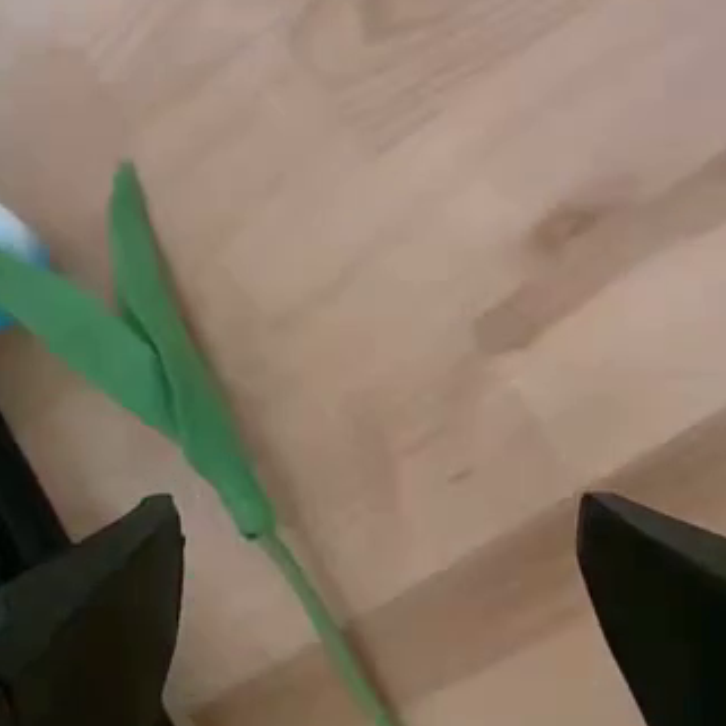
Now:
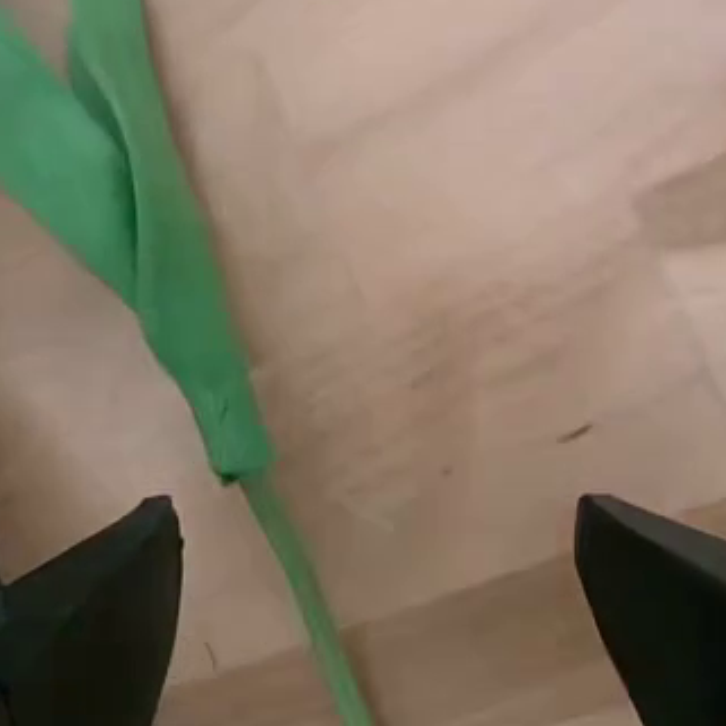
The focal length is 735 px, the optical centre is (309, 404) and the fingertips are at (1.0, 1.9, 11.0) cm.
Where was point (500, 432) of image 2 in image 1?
[416, 481]
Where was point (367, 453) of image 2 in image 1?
[336, 507]
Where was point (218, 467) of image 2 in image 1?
[243, 530]
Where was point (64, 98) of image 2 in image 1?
[122, 326]
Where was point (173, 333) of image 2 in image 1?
[201, 451]
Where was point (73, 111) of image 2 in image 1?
[128, 333]
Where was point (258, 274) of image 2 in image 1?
[253, 408]
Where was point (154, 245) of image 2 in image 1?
[183, 398]
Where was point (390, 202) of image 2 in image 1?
[326, 350]
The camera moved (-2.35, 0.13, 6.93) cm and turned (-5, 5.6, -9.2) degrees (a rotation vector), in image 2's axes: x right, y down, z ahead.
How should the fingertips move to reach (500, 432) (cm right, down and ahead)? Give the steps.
Same point in image 1: (416, 481)
Lens distortion: small
With the camera's turn undone = (416, 481) rotated by (5, -5.6, 9.2) degrees = (335, 427)
Shift in x = 335 - 500 = -165 px
Pixels from centre = 335 - 309 = 26 px
Depth = (focal length * move right - pixels from centre * move ahead) / shift = (735 * (-2.35) - 26 * 6.93) / (-165) = (-1727.25 - 180.18) / (-165) = -1907.43 / (-165) = 11.6 cm
Right of the camera = (x - centre x) * depth / focal length = (500 - 309) * 11.6 / 735 = 3.0 cm
Down from the camera = (y - centre y) * depth / focal length = (432 - 404) * 11.6 / 735 = 0.4 cm
Offset = (right, down, depth) - fingertips = (3.0, 0.4, 11.6) - (1.0, 1.9, 11.0) = (2.0, -1.5, 0.6) cm
Between the fingers? maybe
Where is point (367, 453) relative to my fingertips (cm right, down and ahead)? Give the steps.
Same point in image 1: (336, 507)
Lens distortion: small
With the camera's turn undone = (336, 507) rotated by (5, -5.6, 9.2) degrees = (253, 440)
Shift in x = 253 - 367 = -114 px
Pixels from centre = 253 - 309 = -56 px
Depth = (focal length * move right - pixels from centre * move ahead) / shift = (735 * (-2.35) - (-56) * 6.93) / (-114) = (-1727.25 - (-388.08)) / (-114) = -1339.17 / (-114) = 11.7 cm
Right of the camera = (x - centre x) * depth / focal length = (367 - 309) * 11.7 / 735 = 0.9 cm
Down from the camera = (y - centre y) * depth / focal length = (453 - 404) * 11.7 / 735 = 0.8 cm
Offset = (right, down, depth) - fingertips = (0.9, 0.8, 11.7) - (1.0, 1.9, 11.0) = (-0.1, -1.1, 0.7) cm
Between the fingers? maybe
